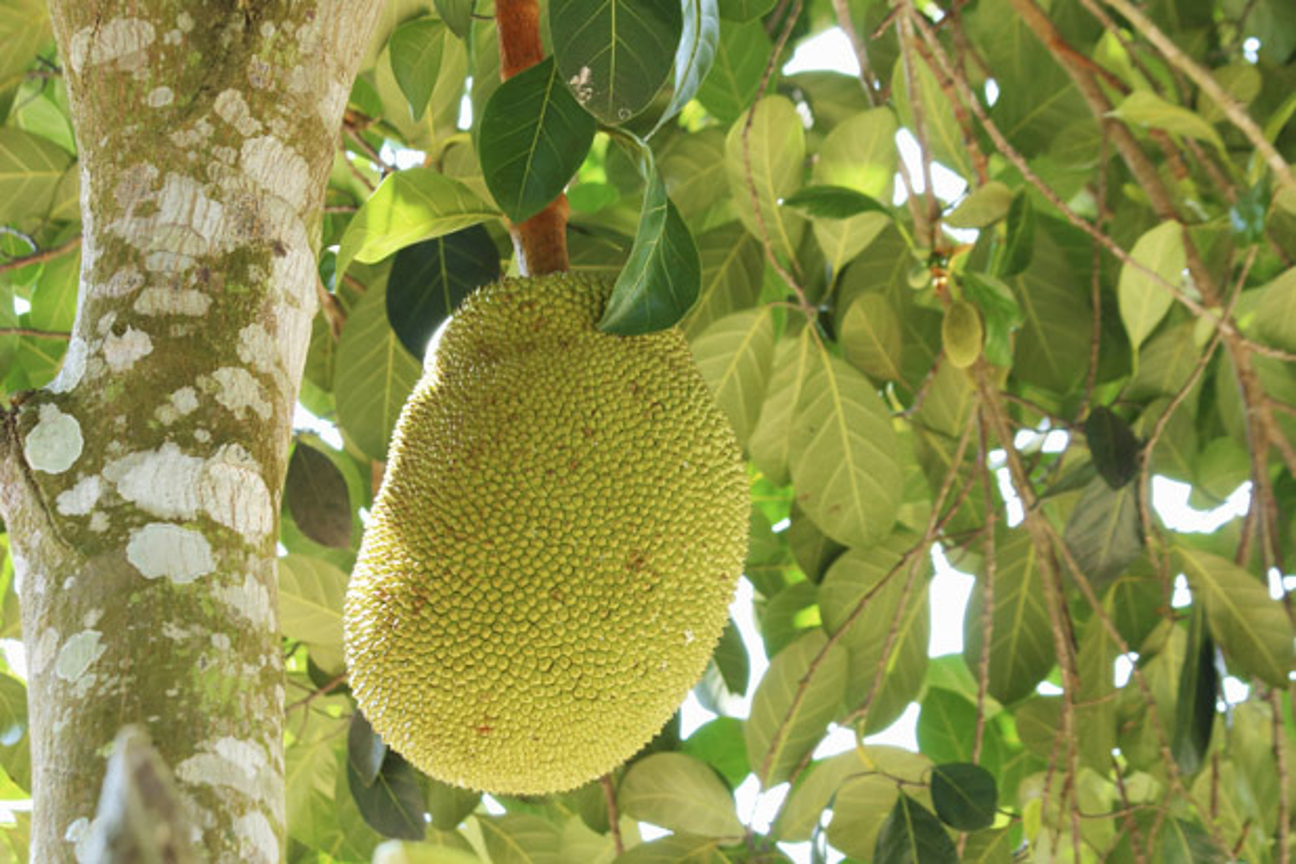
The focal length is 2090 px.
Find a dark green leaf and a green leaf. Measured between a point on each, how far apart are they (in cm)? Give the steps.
Dark green leaf: at (655, 269), depth ≈ 139.8 cm
Green leaf: at (844, 454), depth ≈ 181.8 cm
Gap across the image ≈ 20.9 cm
Depth gap = 181.8 - 139.8 = 42.0 cm
Distance = √(gap across the image² + depth gap²) = √(20.9² + 42.0²) = 46.9 cm
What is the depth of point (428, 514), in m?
1.40
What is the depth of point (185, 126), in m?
1.19
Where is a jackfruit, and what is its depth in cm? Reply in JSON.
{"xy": [546, 544], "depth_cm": 136.0}
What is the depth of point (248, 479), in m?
1.11
